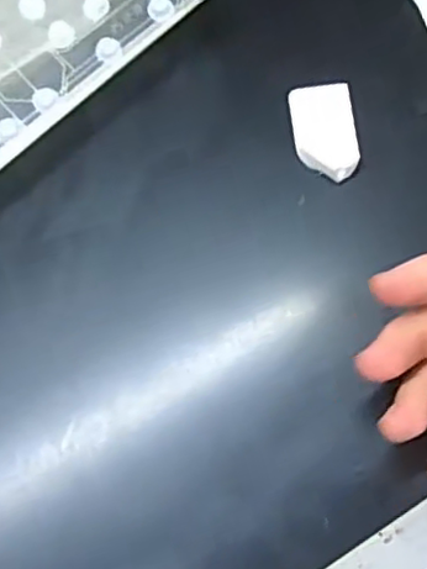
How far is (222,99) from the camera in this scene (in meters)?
0.338

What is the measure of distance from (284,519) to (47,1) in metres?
0.233

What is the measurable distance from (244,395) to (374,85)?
0.146 metres

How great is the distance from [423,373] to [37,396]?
5.99 inches

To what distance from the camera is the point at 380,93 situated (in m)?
0.330

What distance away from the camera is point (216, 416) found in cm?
29.9

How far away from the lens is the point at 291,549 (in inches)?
10.97

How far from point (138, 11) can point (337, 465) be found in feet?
0.668

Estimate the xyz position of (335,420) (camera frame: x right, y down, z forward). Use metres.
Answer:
(0.048, 0.053, 0.294)

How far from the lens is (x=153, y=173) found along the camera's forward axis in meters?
0.335

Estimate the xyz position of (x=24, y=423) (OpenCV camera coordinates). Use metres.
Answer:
(-0.075, 0.056, 0.308)

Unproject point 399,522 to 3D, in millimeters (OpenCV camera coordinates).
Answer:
(70, 89, 279)

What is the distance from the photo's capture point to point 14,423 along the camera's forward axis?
309 millimetres

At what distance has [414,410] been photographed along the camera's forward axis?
259 mm

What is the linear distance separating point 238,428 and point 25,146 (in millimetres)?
142

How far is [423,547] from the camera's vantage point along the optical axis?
27.5 centimetres

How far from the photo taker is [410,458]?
0.933ft
